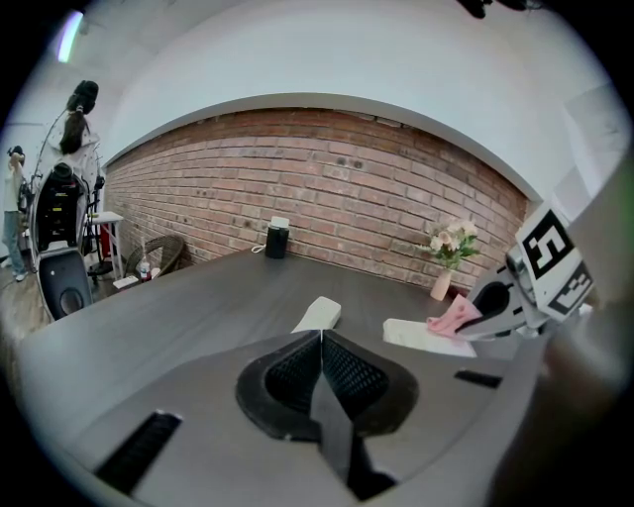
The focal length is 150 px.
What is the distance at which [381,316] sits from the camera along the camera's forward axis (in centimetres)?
33.1

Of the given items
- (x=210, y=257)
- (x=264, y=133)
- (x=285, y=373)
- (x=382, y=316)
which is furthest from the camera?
(x=210, y=257)

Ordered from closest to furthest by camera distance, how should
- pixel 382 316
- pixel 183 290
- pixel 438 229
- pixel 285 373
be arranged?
pixel 285 373 → pixel 183 290 → pixel 382 316 → pixel 438 229

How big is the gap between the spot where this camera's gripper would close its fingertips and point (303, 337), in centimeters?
2.5

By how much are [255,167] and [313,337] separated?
0.779 meters

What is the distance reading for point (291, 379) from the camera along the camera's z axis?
0.067 meters

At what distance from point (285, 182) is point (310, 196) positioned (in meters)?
0.134

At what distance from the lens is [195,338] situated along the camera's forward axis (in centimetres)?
16.0

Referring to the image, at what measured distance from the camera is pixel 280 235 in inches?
21.08

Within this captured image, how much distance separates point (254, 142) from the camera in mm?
601

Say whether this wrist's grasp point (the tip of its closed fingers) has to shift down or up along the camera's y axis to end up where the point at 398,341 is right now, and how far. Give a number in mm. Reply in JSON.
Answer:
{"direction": "down", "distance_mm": 62}

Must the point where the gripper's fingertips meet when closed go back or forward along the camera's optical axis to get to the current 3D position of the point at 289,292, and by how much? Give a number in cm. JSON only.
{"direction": "forward", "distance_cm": 24.6}

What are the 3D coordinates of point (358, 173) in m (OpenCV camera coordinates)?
(0.163, -0.340, 0.569)

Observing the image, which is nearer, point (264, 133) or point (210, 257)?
point (264, 133)

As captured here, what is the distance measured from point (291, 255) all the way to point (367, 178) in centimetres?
46.5

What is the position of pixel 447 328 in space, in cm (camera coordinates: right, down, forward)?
(18.2, 10.5, 16.0)

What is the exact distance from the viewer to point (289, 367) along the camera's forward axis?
68 mm

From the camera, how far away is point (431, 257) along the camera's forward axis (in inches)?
23.09

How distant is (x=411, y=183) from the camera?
1.771ft

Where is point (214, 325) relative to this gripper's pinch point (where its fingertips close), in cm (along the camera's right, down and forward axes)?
(-17.5, 5.9, 8.7)

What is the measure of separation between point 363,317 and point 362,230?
0.396 m

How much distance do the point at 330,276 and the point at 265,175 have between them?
1.791 ft

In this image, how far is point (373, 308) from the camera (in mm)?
363

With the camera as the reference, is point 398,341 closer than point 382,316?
Yes

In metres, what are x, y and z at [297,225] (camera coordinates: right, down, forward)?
(-0.097, -0.133, 0.654)

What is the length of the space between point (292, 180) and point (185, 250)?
849mm

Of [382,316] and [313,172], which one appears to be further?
[313,172]
